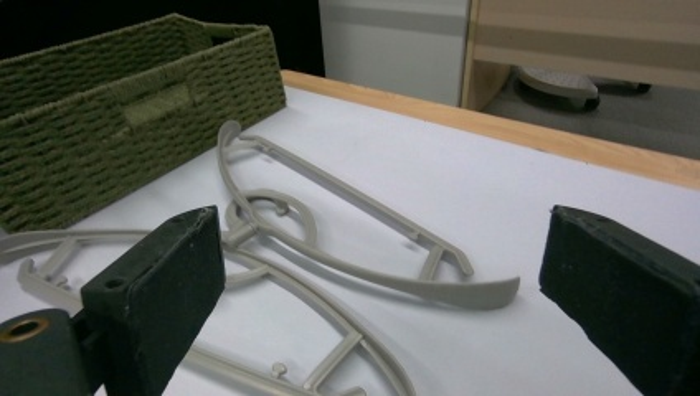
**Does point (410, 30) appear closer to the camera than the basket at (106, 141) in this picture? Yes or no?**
No.

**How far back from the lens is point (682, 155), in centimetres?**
130.8

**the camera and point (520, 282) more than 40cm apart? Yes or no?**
No.

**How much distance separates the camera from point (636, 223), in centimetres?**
31.9

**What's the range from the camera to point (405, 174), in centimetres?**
40.6

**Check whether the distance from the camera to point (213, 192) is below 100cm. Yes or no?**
Yes.

